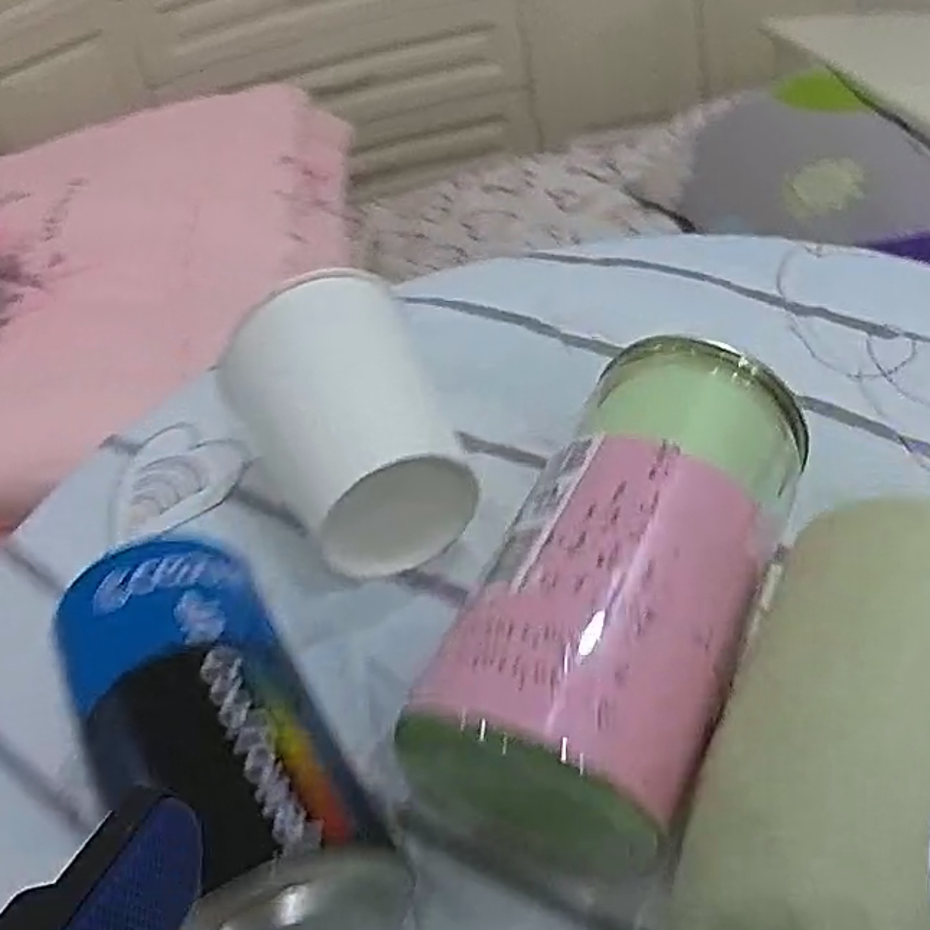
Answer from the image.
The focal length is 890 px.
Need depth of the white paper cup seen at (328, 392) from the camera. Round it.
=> Somewhere near 10 inches.
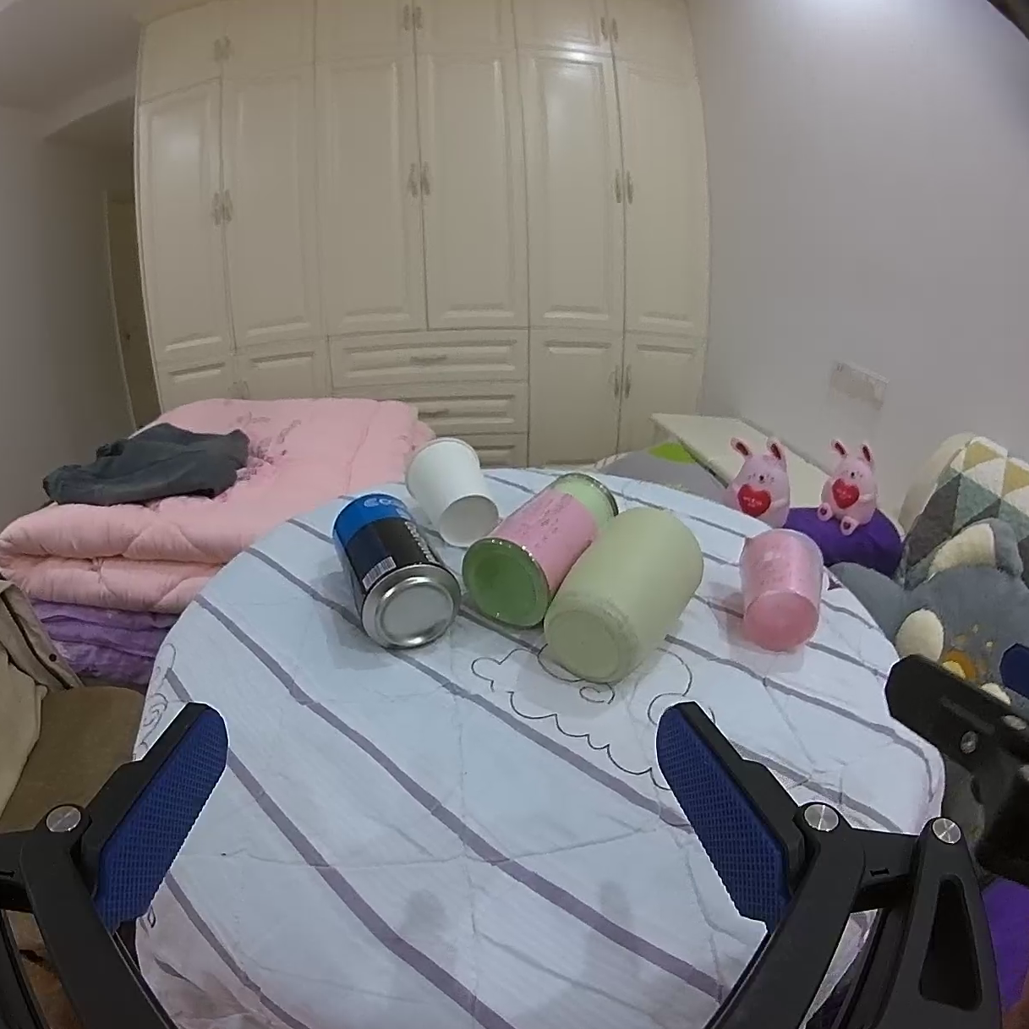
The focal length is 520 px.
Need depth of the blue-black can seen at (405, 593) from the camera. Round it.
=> Somewhere near 12 inches.
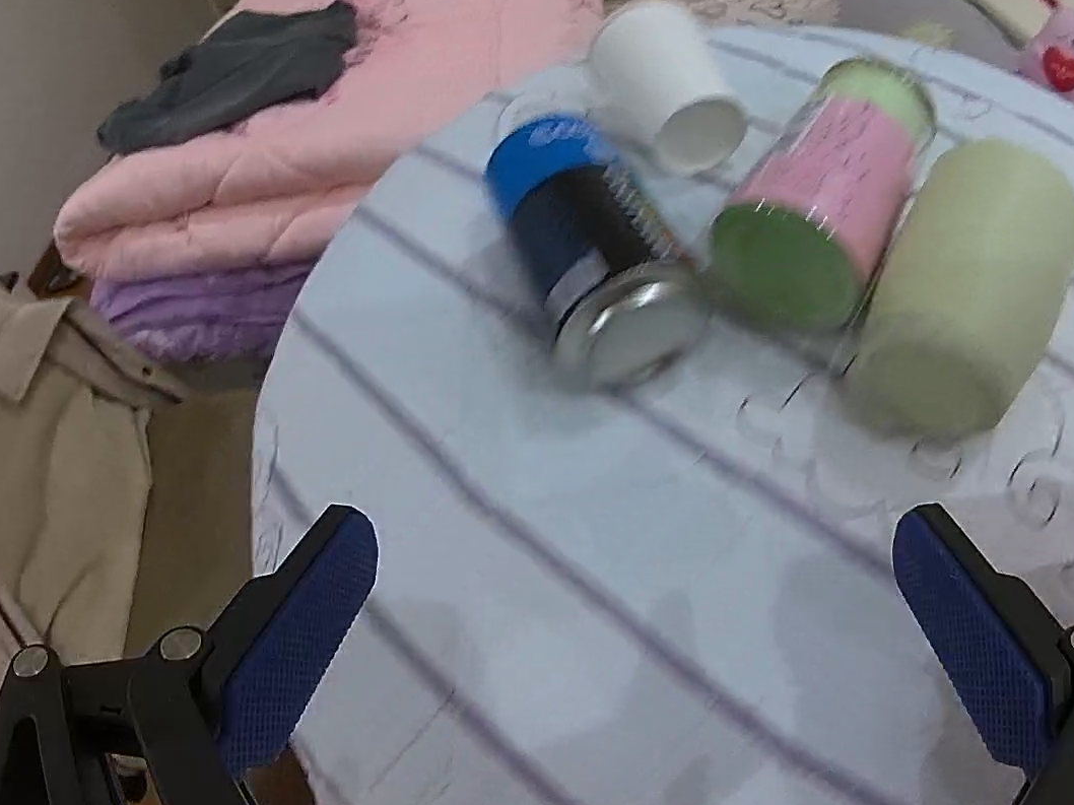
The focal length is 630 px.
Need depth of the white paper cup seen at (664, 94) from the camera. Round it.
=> Somewhere near 12 inches.
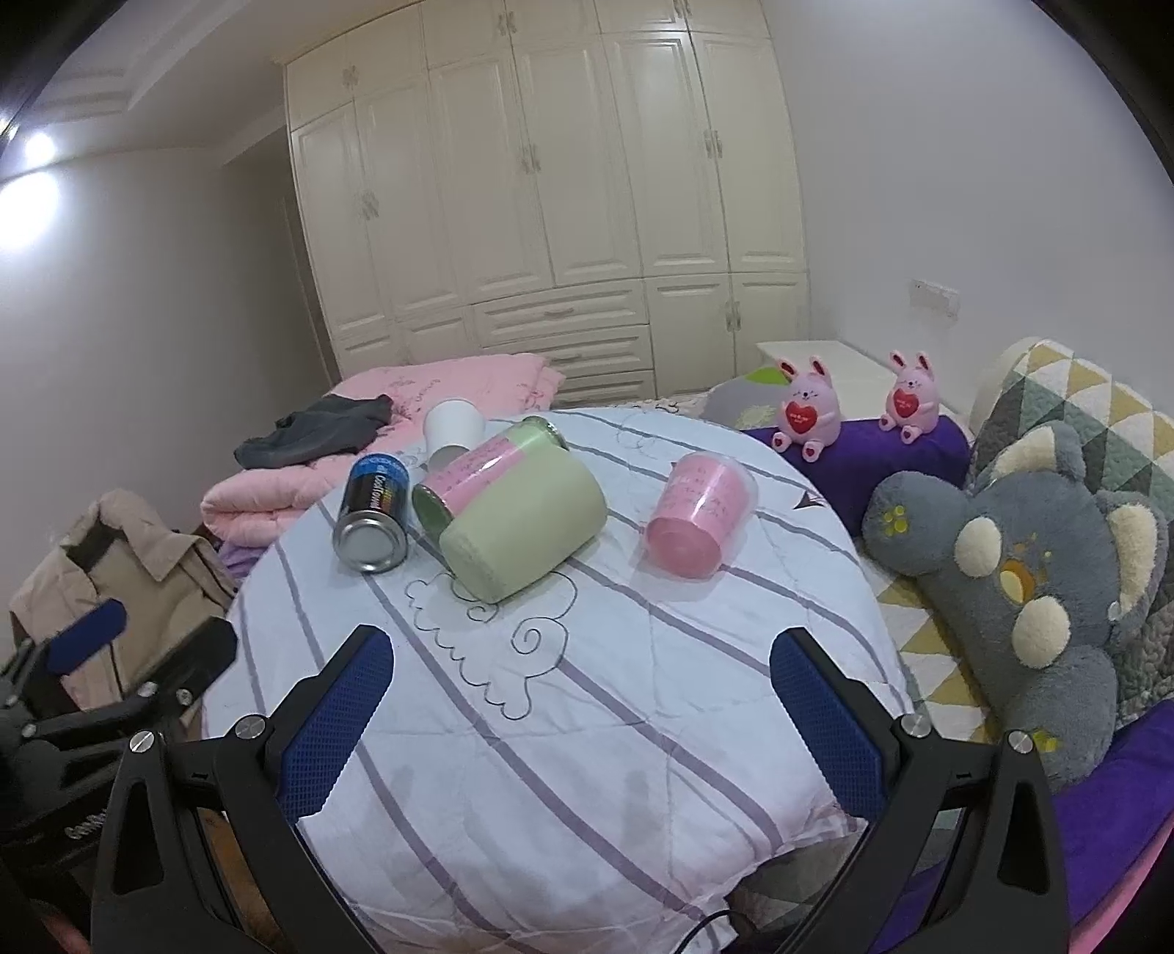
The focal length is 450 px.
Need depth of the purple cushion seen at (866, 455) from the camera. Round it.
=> Somewhere near 26 inches.
